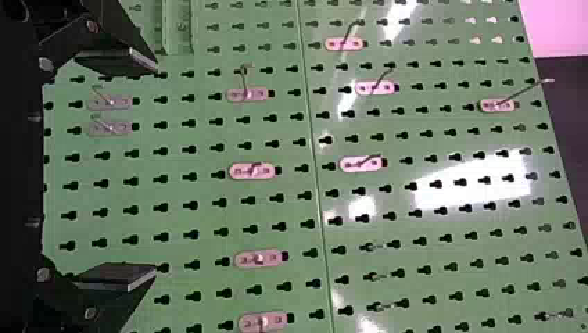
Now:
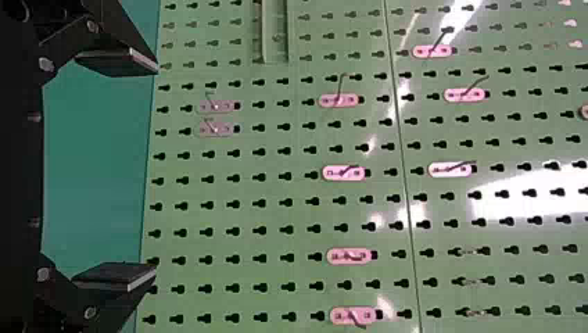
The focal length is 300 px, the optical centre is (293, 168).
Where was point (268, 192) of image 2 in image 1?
[170, 194]
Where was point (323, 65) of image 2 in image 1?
[232, 57]
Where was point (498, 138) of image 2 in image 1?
[407, 131]
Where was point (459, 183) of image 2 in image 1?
[370, 178]
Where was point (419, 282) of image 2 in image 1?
[331, 280]
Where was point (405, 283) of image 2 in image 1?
[317, 283]
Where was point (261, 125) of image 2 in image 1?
[163, 122]
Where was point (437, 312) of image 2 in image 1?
[349, 310]
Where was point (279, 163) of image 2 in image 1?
[183, 162]
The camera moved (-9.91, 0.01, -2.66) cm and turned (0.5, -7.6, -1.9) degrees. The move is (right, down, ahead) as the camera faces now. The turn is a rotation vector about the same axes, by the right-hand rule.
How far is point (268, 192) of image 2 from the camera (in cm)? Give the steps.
Same point in image 1: (170, 194)
Lens distortion: small
With the camera's turn undone = (170, 194) rotated by (-0.5, 7.6, 1.9) degrees = (213, 192)
Disparity in x = 213 - 268 = -55 px
Pixels from centre = 213 - 293 = -80 px
Depth = (focal length · move right - pixels from centre · move ahead) / disparity = (300 · (-9.91) - (-80) · (-2.66)) / (-55) = (-2973 - 212.8) / (-55) = -3185.8 / (-55) = 57.9 cm
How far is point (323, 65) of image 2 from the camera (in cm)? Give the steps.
Same point in image 1: (232, 57)
Lens distortion: small
With the camera's turn undone = (232, 57) rotated by (-0.5, 7.6, 1.9) degrees = (276, 61)
Disparity in x = 276 - 323 = -47 px
Pixels from centre = 276 - 293 = -17 px
Depth = (focal length · move right - pixels from centre · move ahead) / disparity = (300 · (-9.91) - (-17) · (-2.66)) / (-47) = (-2973 - 45.22) / (-47) = -3018.22 / (-47) = 64.2 cm
